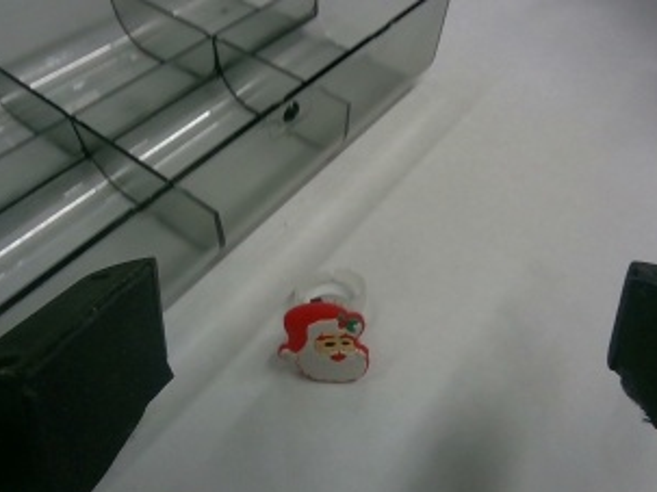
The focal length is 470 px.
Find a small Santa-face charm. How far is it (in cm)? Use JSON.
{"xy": [324, 350], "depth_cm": 11.6}
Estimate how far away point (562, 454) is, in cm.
12.0
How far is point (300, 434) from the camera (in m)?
0.118
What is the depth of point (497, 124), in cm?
19.2
